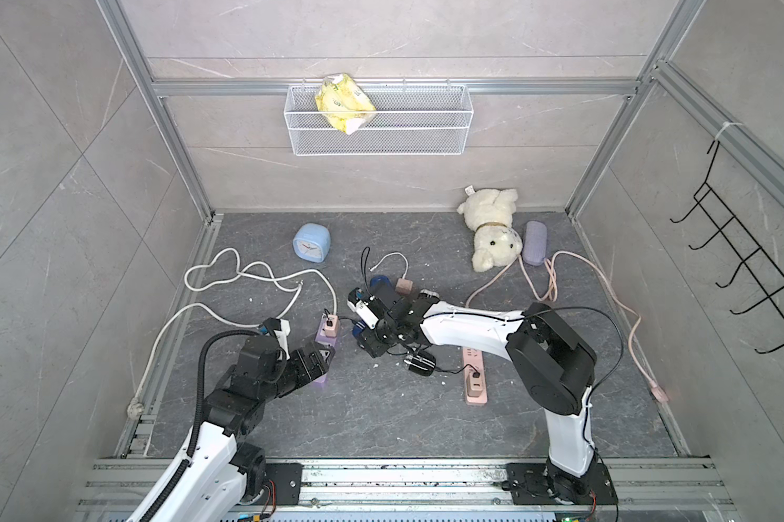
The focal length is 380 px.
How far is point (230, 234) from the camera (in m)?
1.180
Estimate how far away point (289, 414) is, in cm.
84.1
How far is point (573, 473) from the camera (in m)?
0.625
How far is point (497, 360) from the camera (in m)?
0.921
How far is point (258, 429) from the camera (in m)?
0.821
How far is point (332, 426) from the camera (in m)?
0.827
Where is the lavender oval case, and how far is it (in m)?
(534, 249), 1.096 m
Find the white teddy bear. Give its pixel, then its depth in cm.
(497, 241), 104.8 cm
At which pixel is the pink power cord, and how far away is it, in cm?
(659, 392), 89.2 cm
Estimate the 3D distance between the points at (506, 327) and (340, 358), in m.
0.485
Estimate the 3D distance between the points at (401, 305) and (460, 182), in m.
0.579
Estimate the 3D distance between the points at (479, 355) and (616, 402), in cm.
31.6
